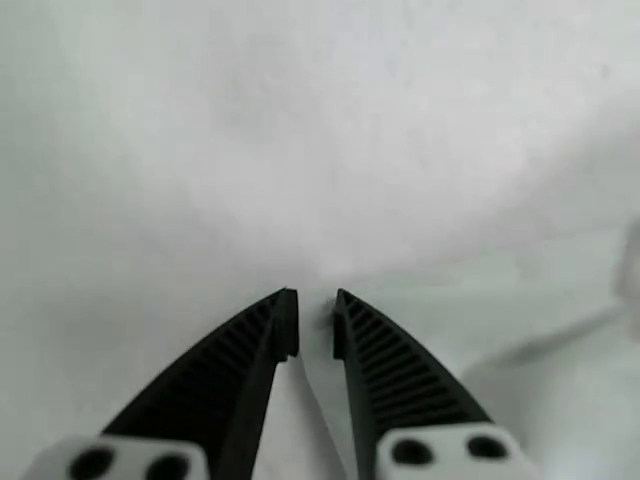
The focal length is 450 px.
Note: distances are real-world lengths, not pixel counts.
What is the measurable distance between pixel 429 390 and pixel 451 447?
1.6cm

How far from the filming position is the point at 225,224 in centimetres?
12.5

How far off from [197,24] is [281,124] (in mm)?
30

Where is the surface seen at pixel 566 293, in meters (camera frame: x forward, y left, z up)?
(0.125, -0.070, -0.016)

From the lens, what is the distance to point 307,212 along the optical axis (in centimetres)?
12.4

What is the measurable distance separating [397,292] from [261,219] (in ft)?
0.145

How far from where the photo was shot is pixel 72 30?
0.106m

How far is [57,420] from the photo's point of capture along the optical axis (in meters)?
0.143

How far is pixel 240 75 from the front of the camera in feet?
0.372

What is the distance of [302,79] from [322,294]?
5.9cm

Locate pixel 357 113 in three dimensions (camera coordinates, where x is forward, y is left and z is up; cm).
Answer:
(11.7, -1.2, 3.1)

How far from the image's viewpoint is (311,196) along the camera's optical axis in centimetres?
12.3

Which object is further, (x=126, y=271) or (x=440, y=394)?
(x=126, y=271)

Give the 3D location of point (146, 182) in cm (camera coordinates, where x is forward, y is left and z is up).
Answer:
(12.1, 4.3, 1.4)

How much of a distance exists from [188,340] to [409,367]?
6.8 cm

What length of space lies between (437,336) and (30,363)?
121 mm

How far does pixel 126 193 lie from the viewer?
12.2 centimetres

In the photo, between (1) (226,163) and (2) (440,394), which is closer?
(2) (440,394)

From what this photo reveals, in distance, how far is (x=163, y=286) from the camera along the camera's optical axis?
5.13 inches

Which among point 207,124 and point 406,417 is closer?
point 406,417

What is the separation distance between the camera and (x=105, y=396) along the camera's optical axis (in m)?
0.141
